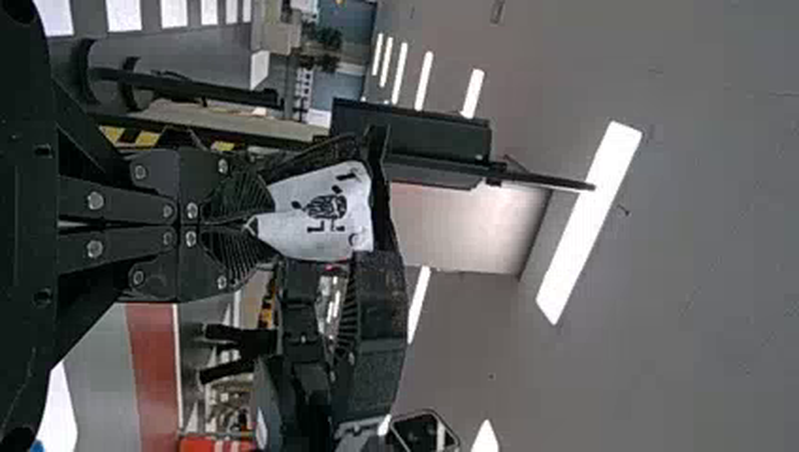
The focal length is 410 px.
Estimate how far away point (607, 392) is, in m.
2.063
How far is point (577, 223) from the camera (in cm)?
244.1
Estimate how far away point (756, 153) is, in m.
1.486
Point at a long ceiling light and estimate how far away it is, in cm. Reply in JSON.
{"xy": [588, 221], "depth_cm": 234.5}
